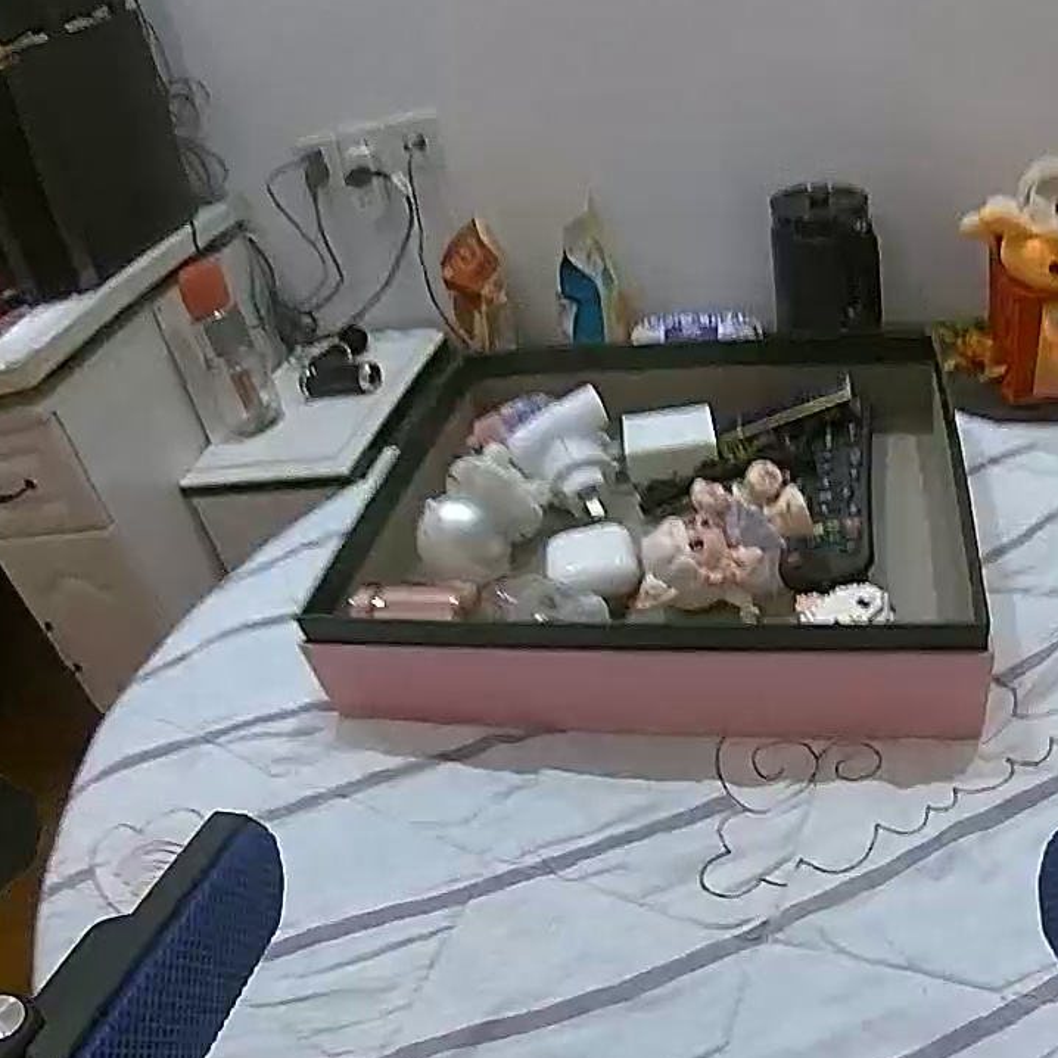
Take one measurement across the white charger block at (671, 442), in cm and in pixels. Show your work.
Real span ≈ 5.1 cm
Endpoints: (624, 450), (717, 435)
Apparent span = √((717 - 624)² + (450 - 435)²) = 94 px
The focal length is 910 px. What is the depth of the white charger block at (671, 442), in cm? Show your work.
Depth = focal length × real span / apparent span = 910 × 5.1 / 94 = 49.4 cm
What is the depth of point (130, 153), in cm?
106.3
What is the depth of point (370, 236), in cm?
130.2
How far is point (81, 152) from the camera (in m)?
0.970
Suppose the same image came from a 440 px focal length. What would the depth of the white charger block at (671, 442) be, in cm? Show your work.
Depth = focal length × real span / apparent span = 440 × 5.1 / 94 = 23.9 cm
